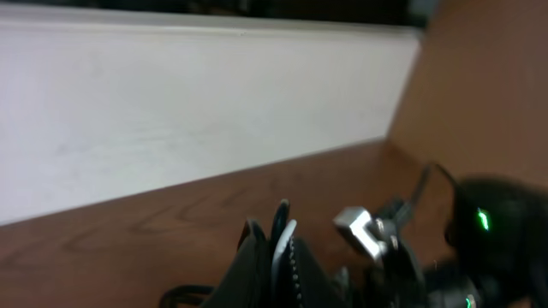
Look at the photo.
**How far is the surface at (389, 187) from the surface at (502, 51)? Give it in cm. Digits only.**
45.2

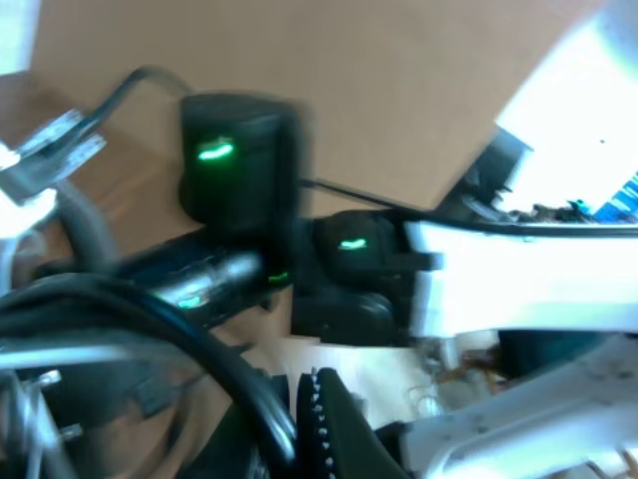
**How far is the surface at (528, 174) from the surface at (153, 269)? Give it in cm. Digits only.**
313.9

